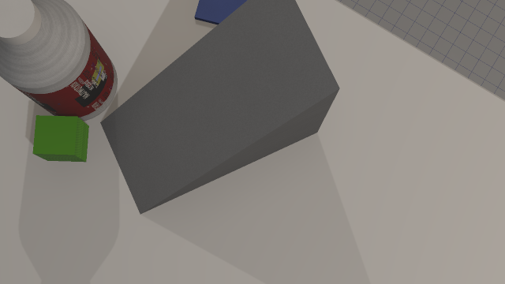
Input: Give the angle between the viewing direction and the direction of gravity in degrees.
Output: 10
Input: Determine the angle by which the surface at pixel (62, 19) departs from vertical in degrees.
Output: 33
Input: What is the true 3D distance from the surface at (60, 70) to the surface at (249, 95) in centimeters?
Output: 12.6
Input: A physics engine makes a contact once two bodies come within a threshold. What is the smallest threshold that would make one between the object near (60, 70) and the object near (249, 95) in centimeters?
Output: 0.6
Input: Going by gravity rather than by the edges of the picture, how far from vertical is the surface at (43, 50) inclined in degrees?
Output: 33
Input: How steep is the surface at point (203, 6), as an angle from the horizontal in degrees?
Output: 0
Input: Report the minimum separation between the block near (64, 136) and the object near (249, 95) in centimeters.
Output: 0.9
